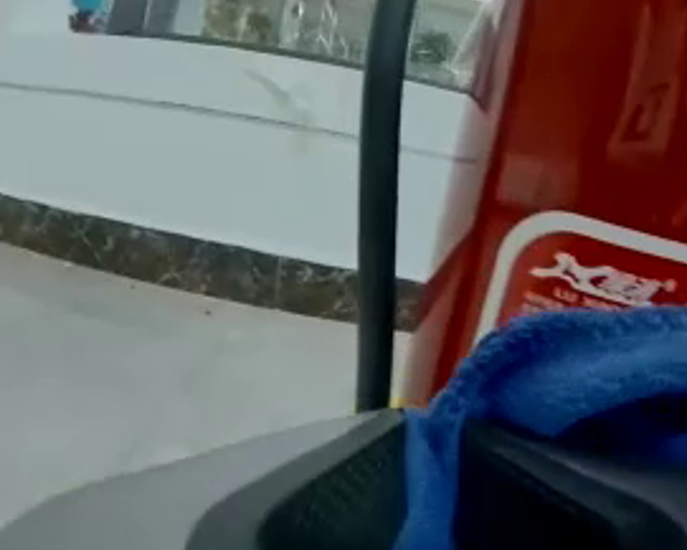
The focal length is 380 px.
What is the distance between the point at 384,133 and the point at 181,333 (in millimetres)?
495

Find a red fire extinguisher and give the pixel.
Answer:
(647, 120)

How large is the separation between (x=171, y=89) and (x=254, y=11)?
43.7 centimetres

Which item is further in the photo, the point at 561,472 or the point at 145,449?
the point at 145,449

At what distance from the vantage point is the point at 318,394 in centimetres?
46.7

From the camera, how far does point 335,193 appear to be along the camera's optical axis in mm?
562

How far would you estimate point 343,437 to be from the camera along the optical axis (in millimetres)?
92

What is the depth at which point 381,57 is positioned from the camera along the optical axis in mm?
106

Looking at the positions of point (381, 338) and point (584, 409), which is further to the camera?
point (381, 338)

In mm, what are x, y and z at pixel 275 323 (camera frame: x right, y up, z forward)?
(-106, -75, 604)

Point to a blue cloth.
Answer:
(632, 363)

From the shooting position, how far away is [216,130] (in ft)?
1.79

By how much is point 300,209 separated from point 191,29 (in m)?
0.65

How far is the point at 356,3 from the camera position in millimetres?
758

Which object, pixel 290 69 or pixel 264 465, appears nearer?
pixel 264 465

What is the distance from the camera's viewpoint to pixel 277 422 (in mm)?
415

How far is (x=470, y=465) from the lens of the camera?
0.297 ft

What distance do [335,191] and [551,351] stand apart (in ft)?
1.65

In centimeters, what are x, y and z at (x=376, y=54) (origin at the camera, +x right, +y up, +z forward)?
(0.8, 6.9, 10.7)
